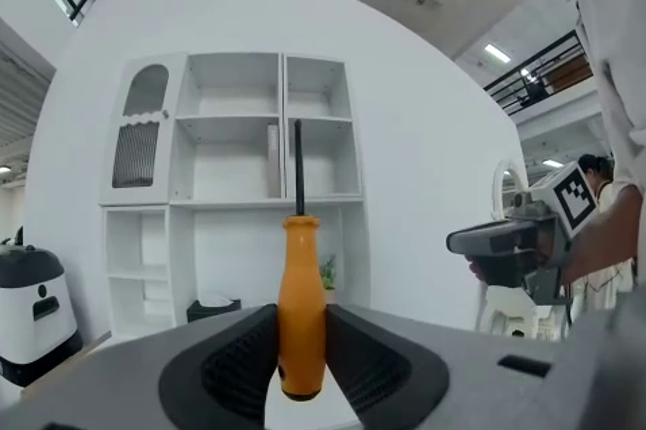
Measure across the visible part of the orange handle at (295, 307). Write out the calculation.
Physical span: about 2.7 cm
Edge pixels: (277, 307), (326, 307)
Span in the image = 326 - 277 = 49 px
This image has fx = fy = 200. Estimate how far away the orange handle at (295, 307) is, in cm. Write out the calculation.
Distance = focal length * physical span / span in the image = 200 * 2.7 / 49 = 11.0 cm
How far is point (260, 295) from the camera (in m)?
0.868
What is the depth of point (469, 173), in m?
1.135
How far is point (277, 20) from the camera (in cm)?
100.1
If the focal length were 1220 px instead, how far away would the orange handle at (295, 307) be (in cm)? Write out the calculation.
Distance = focal length * physical span / span in the image = 1220 * 2.7 / 49 = 67.2 cm
